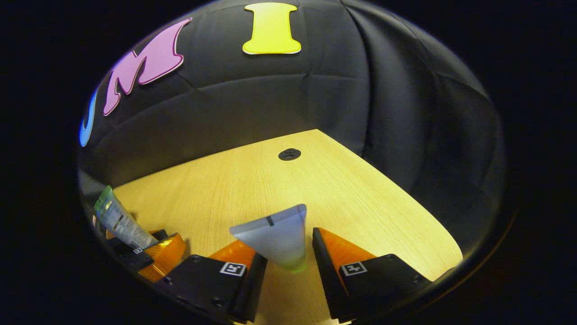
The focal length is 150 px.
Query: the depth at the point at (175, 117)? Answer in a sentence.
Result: The depth of the point at (175, 117) is 29.1 centimeters.
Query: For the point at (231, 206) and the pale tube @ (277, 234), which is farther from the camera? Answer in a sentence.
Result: Between the point at (231, 206) and the pale tube @ (277, 234), the more distant from the lens is the point at (231, 206).
